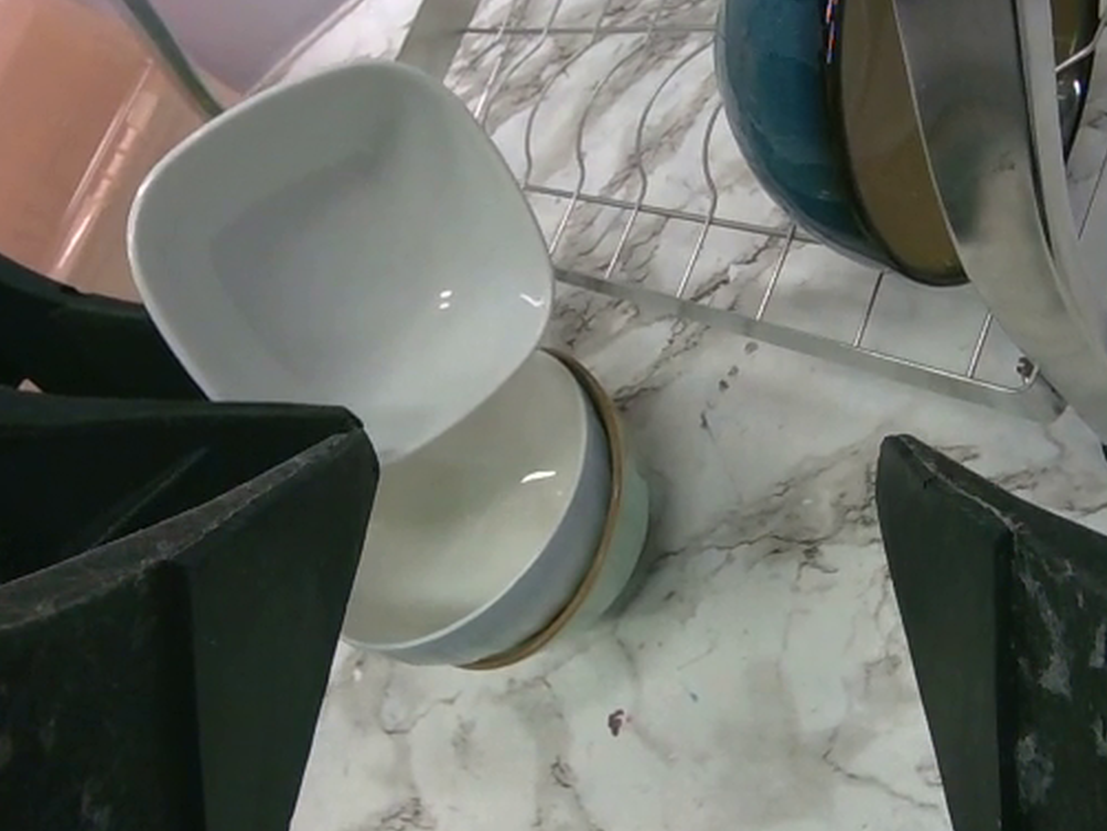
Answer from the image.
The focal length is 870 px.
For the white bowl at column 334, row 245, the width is 101 millimeters.
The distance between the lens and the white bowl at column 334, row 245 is 246 millimeters.
